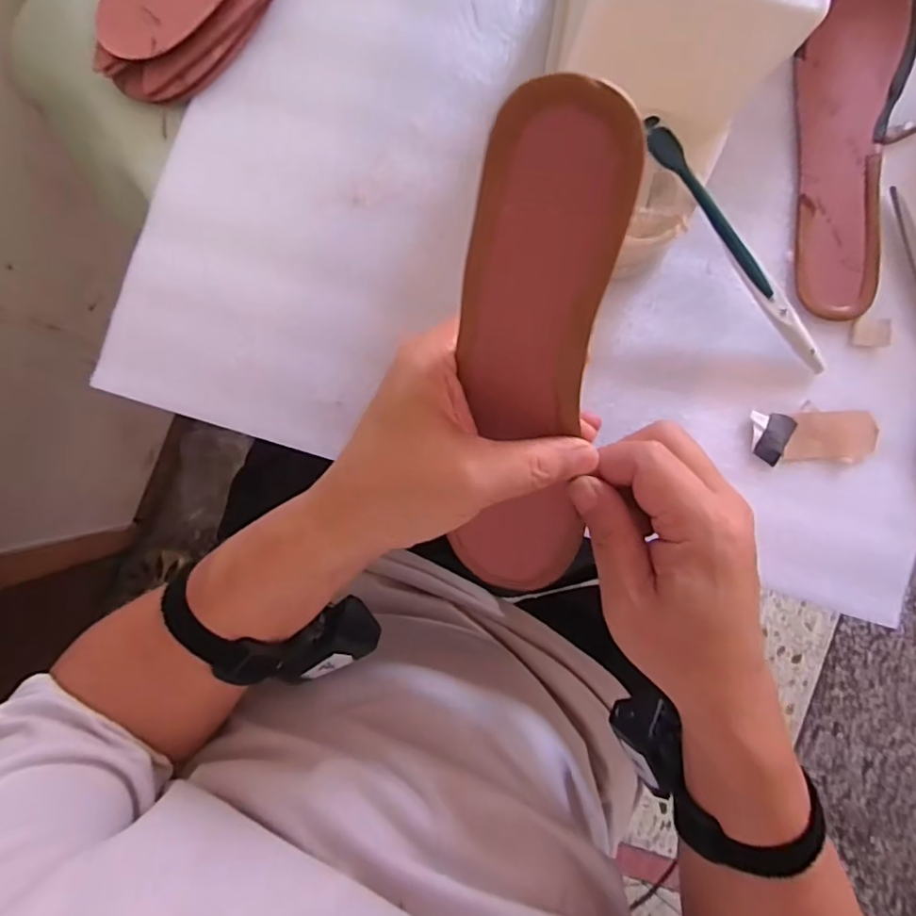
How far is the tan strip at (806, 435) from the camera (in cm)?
36.8
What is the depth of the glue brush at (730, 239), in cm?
33.3
